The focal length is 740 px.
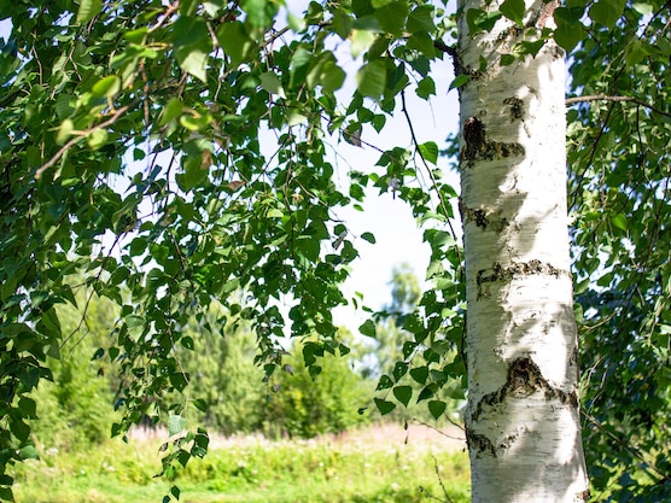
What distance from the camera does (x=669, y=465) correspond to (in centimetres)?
287

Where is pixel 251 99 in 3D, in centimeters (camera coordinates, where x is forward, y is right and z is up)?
(200, -23, 41)

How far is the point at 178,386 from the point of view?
2.36 m

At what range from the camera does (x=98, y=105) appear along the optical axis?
2.96 ft

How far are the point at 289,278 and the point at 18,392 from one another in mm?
847

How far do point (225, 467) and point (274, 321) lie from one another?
24.2 ft

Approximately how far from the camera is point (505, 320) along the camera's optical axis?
1.39 m

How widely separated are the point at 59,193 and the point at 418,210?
3.69 feet

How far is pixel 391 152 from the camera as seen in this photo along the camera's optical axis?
1.98 m

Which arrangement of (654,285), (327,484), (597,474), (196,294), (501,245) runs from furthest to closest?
1. (327,484)
2. (654,285)
3. (597,474)
4. (196,294)
5. (501,245)

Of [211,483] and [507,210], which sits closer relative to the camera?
[507,210]

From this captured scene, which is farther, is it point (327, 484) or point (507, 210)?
point (327, 484)

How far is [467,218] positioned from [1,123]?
1333mm

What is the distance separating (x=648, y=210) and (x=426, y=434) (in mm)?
10779

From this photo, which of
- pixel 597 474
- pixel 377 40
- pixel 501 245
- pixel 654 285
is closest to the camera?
pixel 377 40

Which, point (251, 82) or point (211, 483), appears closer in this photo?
point (251, 82)

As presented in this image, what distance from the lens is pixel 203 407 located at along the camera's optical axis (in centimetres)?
220

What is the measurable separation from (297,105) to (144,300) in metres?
1.10

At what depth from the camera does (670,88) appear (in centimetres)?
301

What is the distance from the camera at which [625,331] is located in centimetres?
338

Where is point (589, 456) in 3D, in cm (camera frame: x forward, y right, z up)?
(352, 120, -97)

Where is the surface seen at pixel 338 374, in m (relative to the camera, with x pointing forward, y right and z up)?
(15.09, 0.06, -2.50)

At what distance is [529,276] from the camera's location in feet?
4.62
